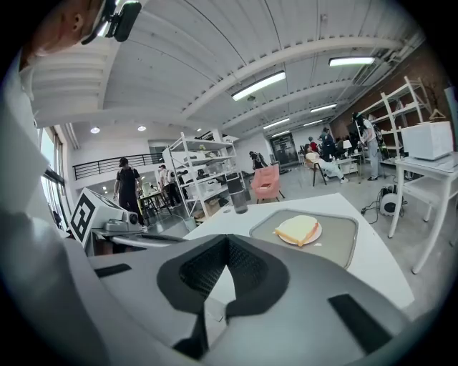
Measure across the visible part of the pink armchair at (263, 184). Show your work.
Real size ~ 63.7 cm
Opposite edges: (252, 187), (279, 182)
Size in the image = sqrt((279 - 252)**2 + (187 - 182)**2) = 27 px
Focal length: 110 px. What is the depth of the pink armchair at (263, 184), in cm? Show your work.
Distance from the camera = focal length * real size / size in the image = 110 * 63.7 / 27 = 259.5 cm
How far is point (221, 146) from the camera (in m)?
3.399
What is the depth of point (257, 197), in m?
2.398
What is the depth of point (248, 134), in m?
5.426
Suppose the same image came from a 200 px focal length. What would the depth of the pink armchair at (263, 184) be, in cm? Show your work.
Distance from the camera = focal length * real size / size in the image = 200 * 63.7 / 27 = 471.9 cm
